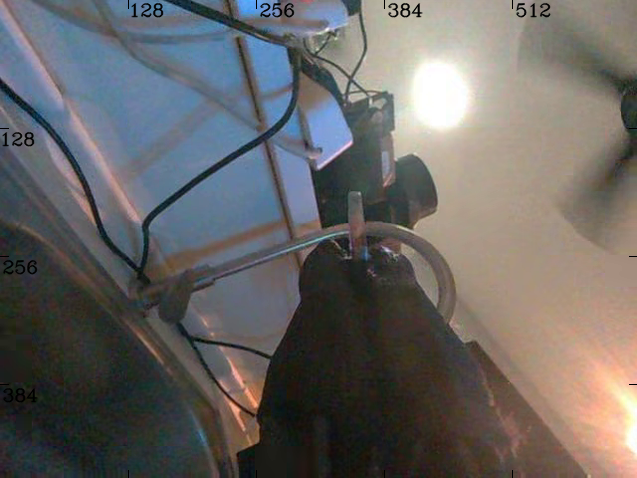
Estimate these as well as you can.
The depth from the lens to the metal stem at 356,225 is 102 millimeters.
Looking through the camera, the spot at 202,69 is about 356 millimeters away.
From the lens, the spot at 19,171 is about 287 millimeters away.
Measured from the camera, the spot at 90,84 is 342 millimeters away.
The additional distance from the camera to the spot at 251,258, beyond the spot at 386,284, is 368 millimeters.
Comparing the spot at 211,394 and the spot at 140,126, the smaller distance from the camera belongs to the spot at 140,126.
